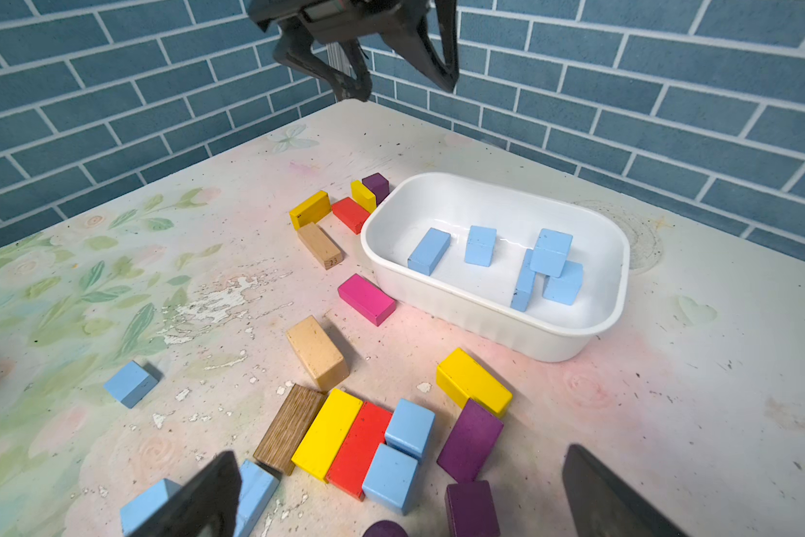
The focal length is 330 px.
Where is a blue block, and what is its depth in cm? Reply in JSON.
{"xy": [132, 383], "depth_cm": 29.6}
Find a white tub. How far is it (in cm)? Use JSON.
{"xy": [534, 327], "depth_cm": 26.6}
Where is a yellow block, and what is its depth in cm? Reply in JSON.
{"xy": [318, 448], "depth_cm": 25.1}
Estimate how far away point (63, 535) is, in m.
0.235
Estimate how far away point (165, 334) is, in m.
0.346
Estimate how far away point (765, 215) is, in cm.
39.5
